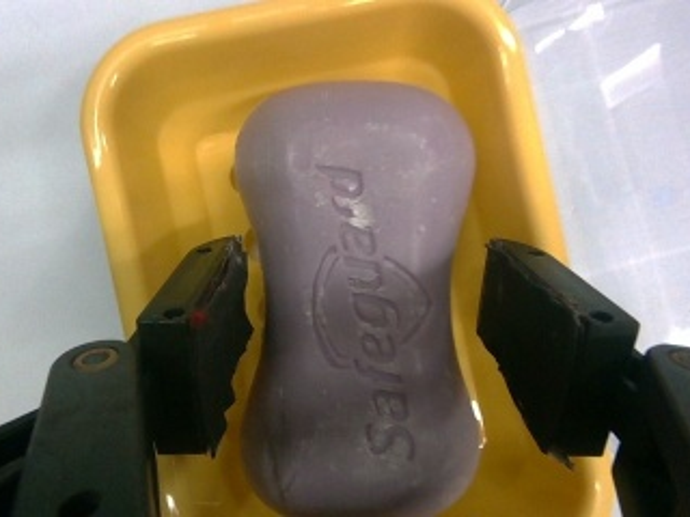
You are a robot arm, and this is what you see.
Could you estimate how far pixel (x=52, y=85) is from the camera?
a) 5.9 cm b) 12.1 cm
b)
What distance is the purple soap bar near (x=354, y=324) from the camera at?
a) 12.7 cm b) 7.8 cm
b)
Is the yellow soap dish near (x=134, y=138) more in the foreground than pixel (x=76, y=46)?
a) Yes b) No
a)
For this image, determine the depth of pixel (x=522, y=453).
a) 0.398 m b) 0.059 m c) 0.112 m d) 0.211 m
c)
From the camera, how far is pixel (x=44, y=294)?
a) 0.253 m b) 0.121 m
b)
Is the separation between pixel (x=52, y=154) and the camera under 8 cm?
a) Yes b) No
b)
